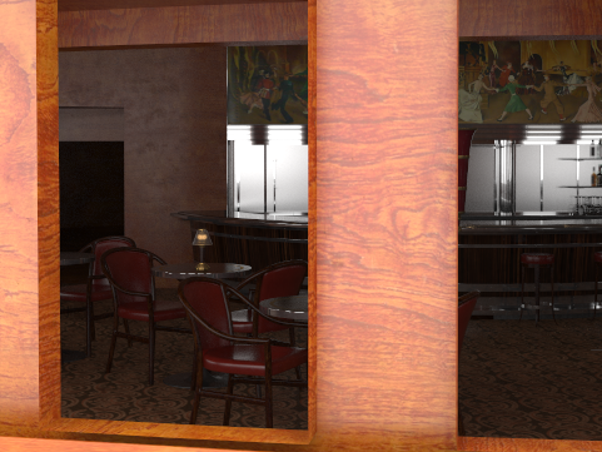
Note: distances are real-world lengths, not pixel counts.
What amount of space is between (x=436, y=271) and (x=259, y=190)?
12193 millimetres

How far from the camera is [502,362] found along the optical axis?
775cm

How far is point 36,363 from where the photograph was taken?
11.7ft

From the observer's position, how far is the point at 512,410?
6345 millimetres

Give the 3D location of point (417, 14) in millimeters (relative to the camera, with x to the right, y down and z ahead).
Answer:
(346, -629, 3284)

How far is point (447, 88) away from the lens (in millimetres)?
3286

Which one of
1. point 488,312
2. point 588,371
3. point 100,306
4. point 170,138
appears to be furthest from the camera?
point 170,138

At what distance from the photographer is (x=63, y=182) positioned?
27.3 meters

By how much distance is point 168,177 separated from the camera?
15.0 metres

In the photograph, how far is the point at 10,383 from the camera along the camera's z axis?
142 inches

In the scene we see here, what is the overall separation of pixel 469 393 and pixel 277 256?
6659 mm

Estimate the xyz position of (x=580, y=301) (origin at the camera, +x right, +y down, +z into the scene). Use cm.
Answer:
(315, 84, 1265)

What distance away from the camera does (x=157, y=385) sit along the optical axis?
698 cm

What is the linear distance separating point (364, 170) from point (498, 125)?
1214cm

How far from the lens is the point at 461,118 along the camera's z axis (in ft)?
49.8

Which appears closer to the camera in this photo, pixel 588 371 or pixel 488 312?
pixel 588 371

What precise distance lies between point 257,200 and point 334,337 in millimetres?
12133

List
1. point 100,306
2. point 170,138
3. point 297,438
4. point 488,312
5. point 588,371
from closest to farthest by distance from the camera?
point 297,438
point 588,371
point 488,312
point 100,306
point 170,138

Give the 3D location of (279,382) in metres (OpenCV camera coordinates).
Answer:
(-0.11, 0.81, 5.79)

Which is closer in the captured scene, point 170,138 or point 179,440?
point 179,440

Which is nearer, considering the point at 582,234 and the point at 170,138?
the point at 582,234

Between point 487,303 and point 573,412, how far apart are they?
6.24m

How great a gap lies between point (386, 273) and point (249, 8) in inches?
114
